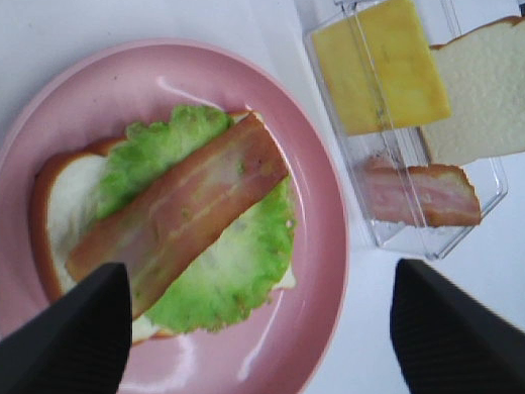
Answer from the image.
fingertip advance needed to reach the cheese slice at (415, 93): 20 centimetres
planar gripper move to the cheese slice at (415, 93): right by 10 centimetres and up by 0 centimetres
